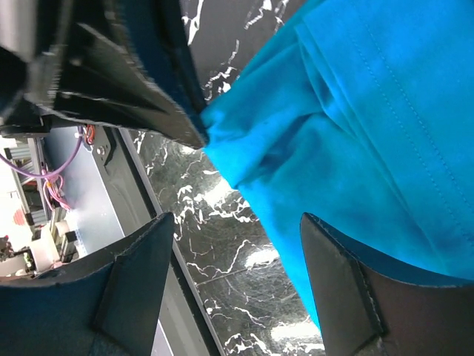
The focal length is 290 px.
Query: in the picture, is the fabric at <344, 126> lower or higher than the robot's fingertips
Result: Higher
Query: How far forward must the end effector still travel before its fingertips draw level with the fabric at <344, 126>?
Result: About 3.0 cm
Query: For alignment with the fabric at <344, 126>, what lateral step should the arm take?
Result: 5.3 cm right
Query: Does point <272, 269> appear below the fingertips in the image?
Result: Yes
